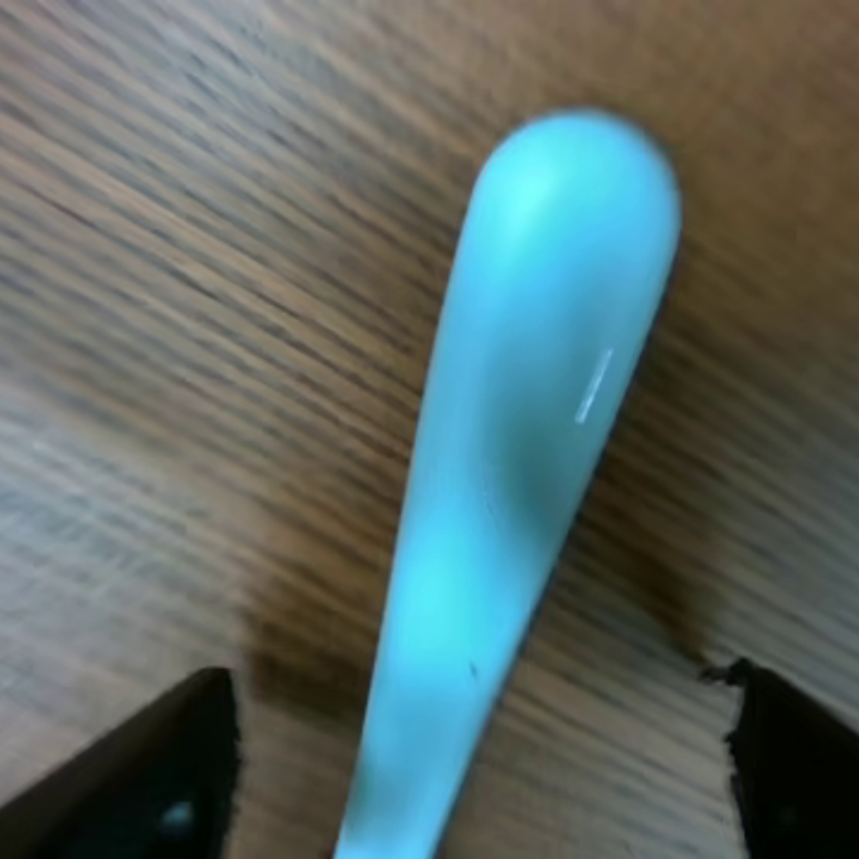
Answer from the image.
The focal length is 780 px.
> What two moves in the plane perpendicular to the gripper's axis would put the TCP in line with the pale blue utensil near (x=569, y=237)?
right: 0.009m / up: 0.054m
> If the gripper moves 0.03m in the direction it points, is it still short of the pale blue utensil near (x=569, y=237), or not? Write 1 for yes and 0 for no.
0
